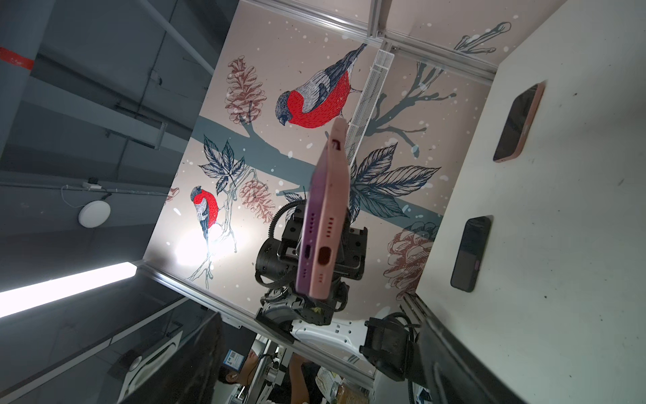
### Gripper needs to face the purple phone. What's the shift across and up/down, in mm? Number only. Positive means right and up.
[+1, +50]

### Gripper needs to face the pink phone case @ (x=324, y=256). What's the shift across and up/down, in mm? Number only. Count right and up as positive.
[+2, +12]

### Question for the scene: gripper goes 65 millimetres ahead in its facing direction — is the pink phone case @ (x=324, y=256) still beyond it? Answer yes or no.
No

